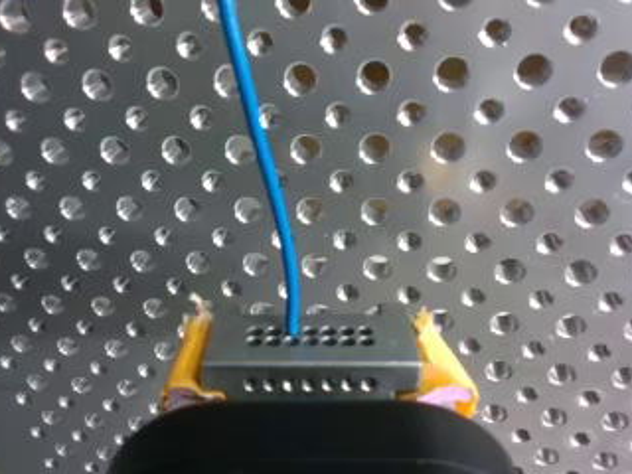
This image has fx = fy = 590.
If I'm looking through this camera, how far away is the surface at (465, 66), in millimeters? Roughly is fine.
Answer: about 158 millimetres
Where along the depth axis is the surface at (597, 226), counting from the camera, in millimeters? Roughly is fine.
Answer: about 174 millimetres
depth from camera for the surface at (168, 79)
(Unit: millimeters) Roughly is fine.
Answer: about 171 millimetres
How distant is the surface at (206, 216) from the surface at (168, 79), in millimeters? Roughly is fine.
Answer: about 44 millimetres
